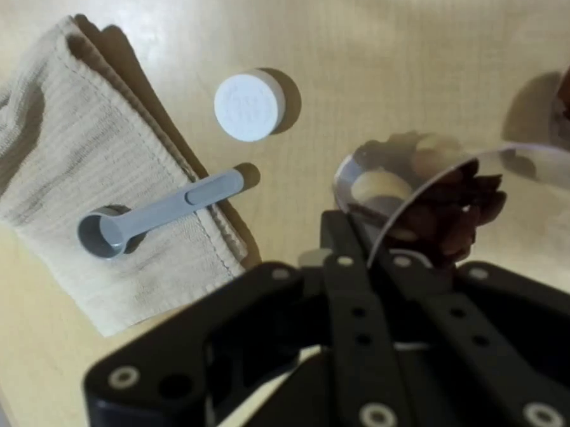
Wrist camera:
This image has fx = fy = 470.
Could the gripper sweep through the whole left half of the photo and hit the part of the folded beige cloth at <47, 147>?

Yes

Which edge of the photo, left or right, is the folded beige cloth at <47, 147> nearer to?

Left

